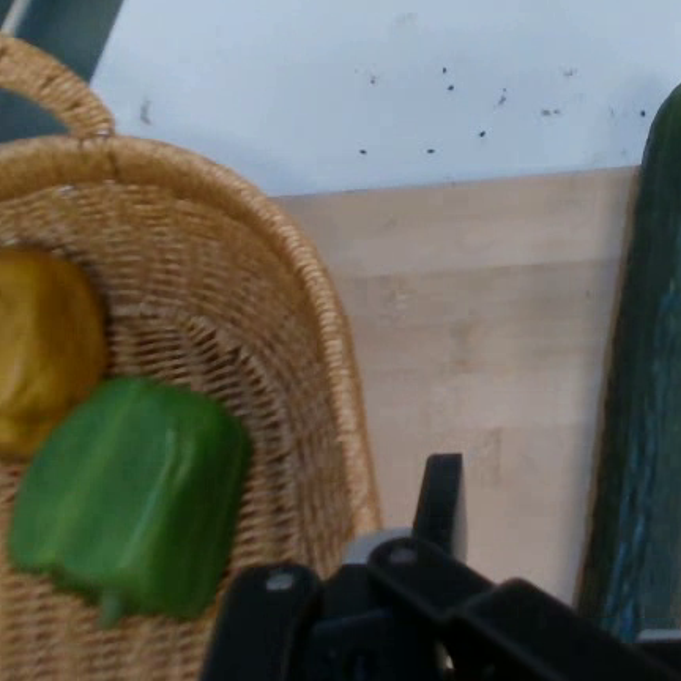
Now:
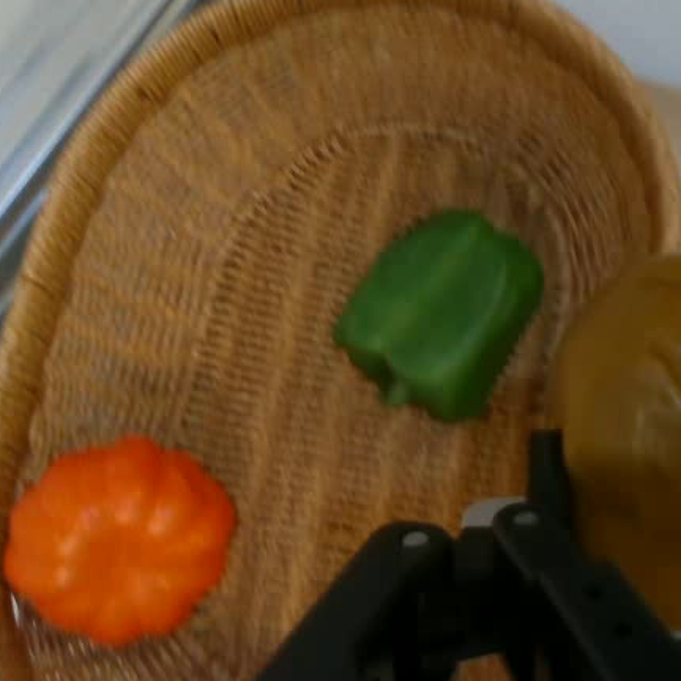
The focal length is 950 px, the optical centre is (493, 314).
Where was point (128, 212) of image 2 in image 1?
out of view
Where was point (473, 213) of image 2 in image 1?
[131, 378]
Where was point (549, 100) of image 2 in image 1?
[201, 241]
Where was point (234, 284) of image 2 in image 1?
out of view
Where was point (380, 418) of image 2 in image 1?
[118, 642]
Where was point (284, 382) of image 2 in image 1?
[2, 641]
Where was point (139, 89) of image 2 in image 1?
out of view
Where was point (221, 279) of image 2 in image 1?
out of view
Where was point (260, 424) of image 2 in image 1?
out of view
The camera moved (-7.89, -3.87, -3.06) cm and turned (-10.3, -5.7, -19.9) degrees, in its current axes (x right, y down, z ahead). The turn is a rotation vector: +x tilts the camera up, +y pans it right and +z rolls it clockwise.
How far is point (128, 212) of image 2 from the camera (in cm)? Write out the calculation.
Same point in image 1: out of view, so can't triangulate
Estimated depth ≈ 43.4 cm
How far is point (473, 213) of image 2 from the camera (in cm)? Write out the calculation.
Same point in image 1: (131, 378)
Lens distortion: small
With the camera's turn undone = (131, 378) rotated by (10.3, 5.7, 19.9) degrees = (259, 101)
Shift in x = 259 - 473 = -214 px
Pixels from centre = 259 - 493 = -234 px
Depth = (focal length * move right - pixels from centre * move ahead) / shift = (950 * (-7.89) - (-234) * (-3.06)) / (-214) = (-7495.5 - 716.04) / (-214) = -8211.54 / (-214) = 38.4 cm
